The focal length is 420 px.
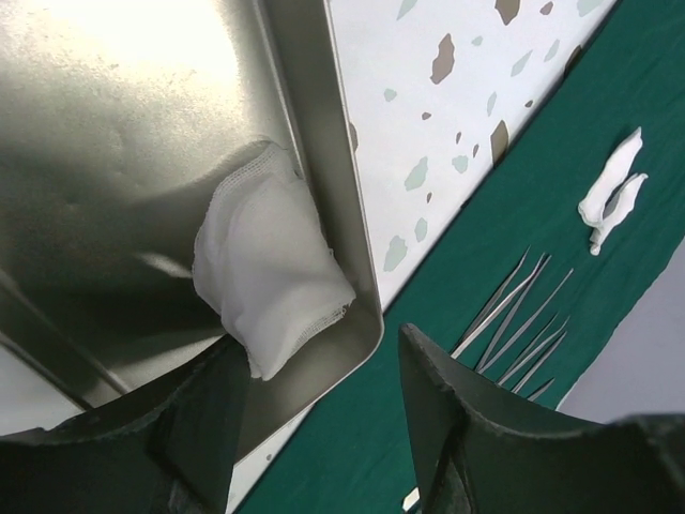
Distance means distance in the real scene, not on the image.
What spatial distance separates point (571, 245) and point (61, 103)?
35.1 centimetres

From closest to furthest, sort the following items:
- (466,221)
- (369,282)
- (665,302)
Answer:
(369,282), (466,221), (665,302)

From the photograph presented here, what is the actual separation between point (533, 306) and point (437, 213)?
0.662 feet

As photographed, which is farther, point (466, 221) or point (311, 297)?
point (466, 221)

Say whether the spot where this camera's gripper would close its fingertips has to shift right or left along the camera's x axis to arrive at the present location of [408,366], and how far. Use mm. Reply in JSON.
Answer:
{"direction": "right", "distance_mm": 26}

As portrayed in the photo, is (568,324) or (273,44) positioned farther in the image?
(568,324)

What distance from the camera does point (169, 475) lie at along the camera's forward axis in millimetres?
75

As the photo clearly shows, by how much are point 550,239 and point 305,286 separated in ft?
0.807

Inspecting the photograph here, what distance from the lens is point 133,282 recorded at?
119 millimetres

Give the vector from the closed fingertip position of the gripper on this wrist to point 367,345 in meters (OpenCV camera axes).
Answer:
(0.015, 0.009, 0.017)

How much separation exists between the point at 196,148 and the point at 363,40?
62mm

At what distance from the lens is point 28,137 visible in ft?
0.290

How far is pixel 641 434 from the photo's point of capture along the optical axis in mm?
35

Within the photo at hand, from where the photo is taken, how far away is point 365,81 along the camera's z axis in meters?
0.138

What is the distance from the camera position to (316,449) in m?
0.236

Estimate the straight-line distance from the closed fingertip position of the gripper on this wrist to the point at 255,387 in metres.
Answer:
0.035

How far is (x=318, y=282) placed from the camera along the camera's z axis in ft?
0.409

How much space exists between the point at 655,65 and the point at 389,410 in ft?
0.948

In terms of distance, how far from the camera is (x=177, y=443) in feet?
0.258

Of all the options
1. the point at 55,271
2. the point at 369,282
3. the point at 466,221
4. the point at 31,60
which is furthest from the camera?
the point at 466,221

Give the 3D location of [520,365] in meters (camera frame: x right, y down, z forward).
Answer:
(0.168, 0.103, 0.408)

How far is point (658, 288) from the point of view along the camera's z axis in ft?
2.252

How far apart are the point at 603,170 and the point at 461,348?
0.545 ft

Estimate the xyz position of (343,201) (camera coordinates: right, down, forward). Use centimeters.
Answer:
(-0.2, -1.9, 13.4)

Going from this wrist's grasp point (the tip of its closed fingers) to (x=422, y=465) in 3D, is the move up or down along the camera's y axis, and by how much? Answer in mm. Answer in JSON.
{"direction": "down", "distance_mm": 30}

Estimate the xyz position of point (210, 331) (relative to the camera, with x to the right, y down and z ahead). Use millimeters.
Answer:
(-49, 25, 146)

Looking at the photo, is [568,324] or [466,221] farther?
[568,324]
